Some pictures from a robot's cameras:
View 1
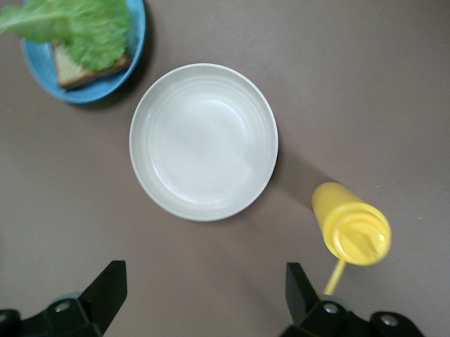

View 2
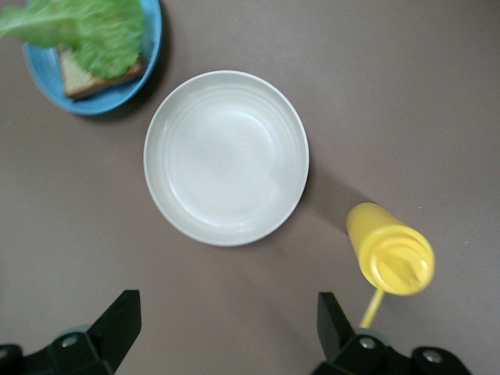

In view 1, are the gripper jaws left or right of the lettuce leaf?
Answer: Right
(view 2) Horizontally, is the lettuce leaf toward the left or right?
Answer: Left
